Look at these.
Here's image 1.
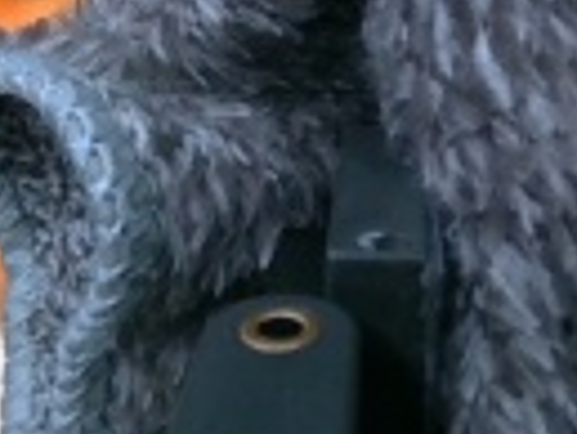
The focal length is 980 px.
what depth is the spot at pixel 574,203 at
Close to 7.7 cm.
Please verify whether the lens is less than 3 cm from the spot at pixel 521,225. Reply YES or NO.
NO
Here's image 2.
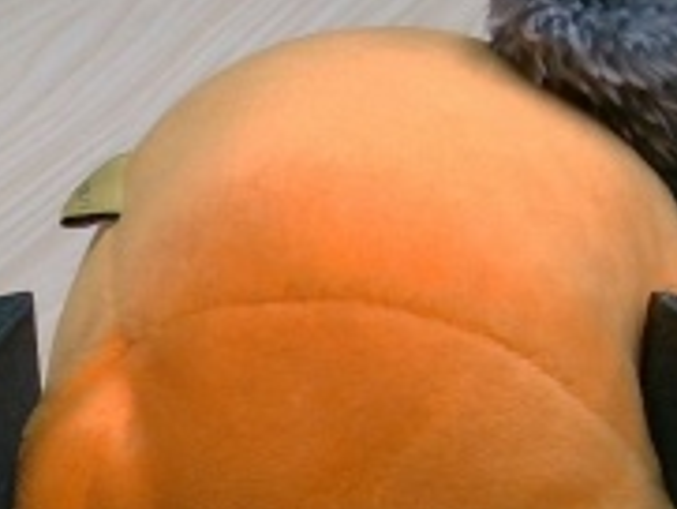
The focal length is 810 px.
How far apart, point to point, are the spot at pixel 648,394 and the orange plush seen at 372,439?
My estimate is 3.4 cm.
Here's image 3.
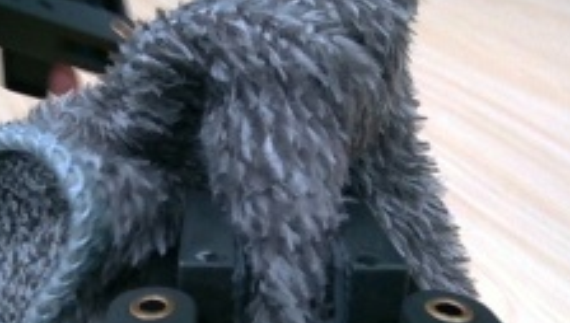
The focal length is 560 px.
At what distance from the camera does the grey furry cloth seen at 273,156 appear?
About 7.8 cm from the camera.
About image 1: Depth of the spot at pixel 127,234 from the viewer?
8.8 cm or so.
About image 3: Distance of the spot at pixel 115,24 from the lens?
Around 16.8 cm.
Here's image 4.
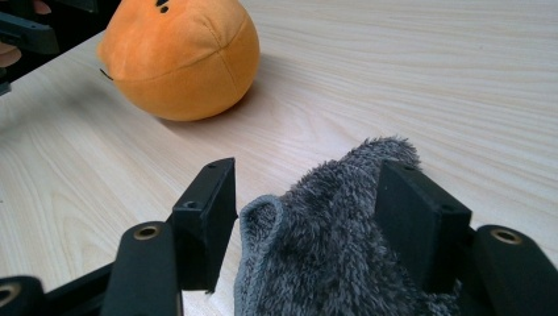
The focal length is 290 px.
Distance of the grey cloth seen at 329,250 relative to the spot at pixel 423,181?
Roughly 5.4 cm in a straight line.
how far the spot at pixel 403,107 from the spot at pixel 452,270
It's about 17.0 cm.
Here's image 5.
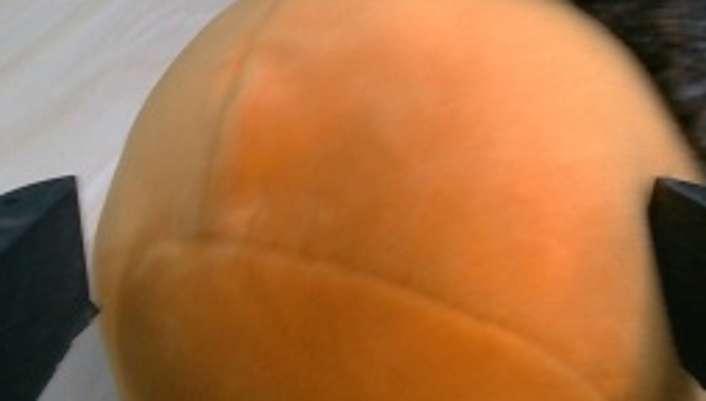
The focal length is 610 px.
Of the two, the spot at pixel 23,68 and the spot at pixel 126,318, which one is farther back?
Looks like the spot at pixel 23,68.
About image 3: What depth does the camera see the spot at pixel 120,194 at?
Maybe 8.0 cm.
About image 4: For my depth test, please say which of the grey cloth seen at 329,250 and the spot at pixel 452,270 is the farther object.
That would be the grey cloth seen at 329,250.
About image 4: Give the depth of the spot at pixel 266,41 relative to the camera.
Looks like 34.5 cm.
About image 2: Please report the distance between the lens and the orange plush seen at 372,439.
7.7 cm or so.
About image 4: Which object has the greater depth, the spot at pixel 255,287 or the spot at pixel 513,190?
The spot at pixel 513,190, I'd say.
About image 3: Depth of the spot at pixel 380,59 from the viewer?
Maybe 8.6 cm.
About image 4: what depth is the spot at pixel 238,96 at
Close to 24.0 cm.
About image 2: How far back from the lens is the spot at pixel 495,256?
Roughly 8.1 cm.
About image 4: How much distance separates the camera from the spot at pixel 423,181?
I'd say 8.2 cm.
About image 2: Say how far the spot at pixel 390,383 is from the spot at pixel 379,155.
~2.3 cm
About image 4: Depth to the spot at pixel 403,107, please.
Close to 21.7 cm.
